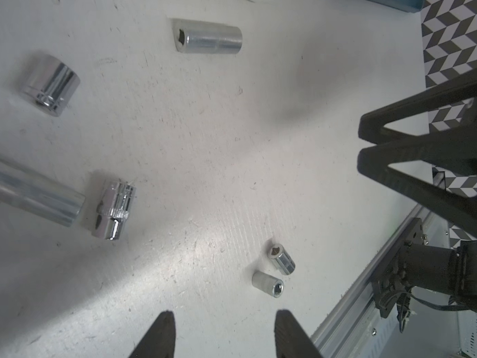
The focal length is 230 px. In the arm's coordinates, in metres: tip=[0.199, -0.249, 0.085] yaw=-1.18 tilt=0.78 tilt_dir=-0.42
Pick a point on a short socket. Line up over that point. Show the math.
Short socket: at (277, 254)
Spot straight below the gripper: (150, 269)
Error right in the picture ≈ 0.107 m
Error up in the picture ≈ -0.004 m
Picture right, in the arm's axes = (cos(yaw), sin(yaw)) = (cos(-1.18), sin(-1.18)) = (0.381, -0.925)
Picture up, in the arm's axes = (-sin(yaw), cos(yaw)) = (0.925, 0.381)
Move = error right × picture right + error up × picture up = 0.107 × (0.381, -0.925) + (-0.004) × (0.925, 0.381) = (0.037, -0.100) m
Target = tip + move = (0.199, -0.249) + (0.037, -0.100) = (0.236, -0.349) m
Length of the move = √(0.037² + (-0.100)²) = 0.107 m
Lined up already (within 0.02 m)? 0.107 ≥ 0.02, so no
